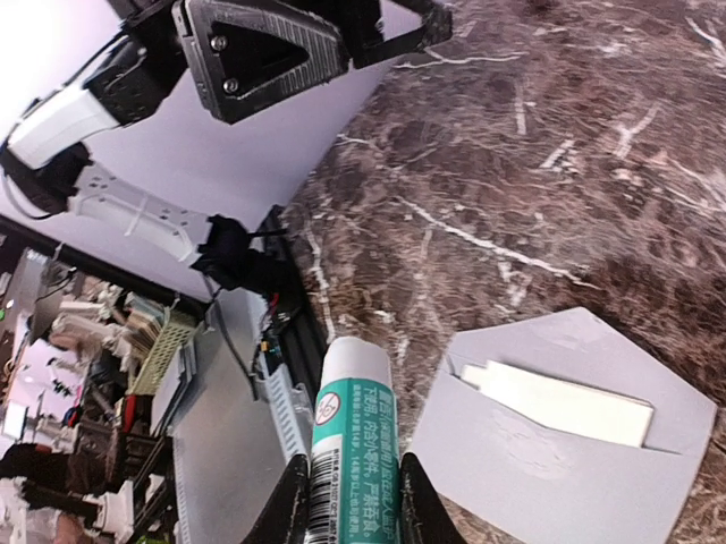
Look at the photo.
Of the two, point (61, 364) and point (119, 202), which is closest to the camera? The nearer one is point (119, 202).
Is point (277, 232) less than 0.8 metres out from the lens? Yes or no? Yes.
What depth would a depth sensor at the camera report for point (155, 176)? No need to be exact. Its depth is about 0.64 metres.
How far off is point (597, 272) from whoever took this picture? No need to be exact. It's roughly 0.25 metres from the lens.
